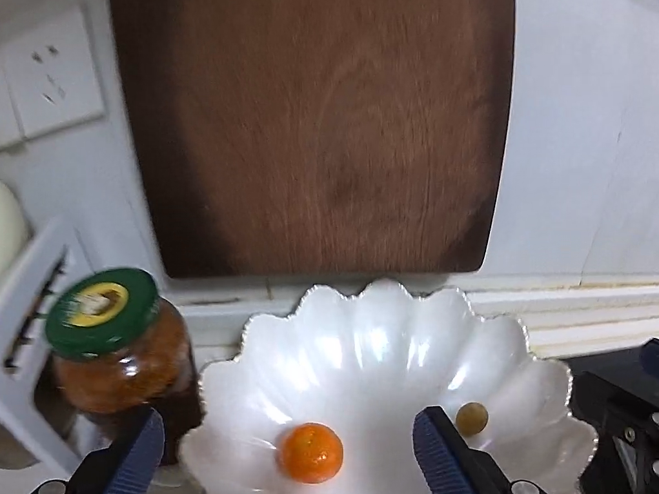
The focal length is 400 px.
### Could you tell me whether the small fruit at (312,449) would fit into a gap 4 inches wide?
Yes.

### Camera-to-small fruit at (312,449) range in inches? Leave out the unit.
10.2

### Report the point-to-point distance between the green lid at (104,312) and the dark wooden cutting board at (315,33). [inches] Leave out the unit.
8.5

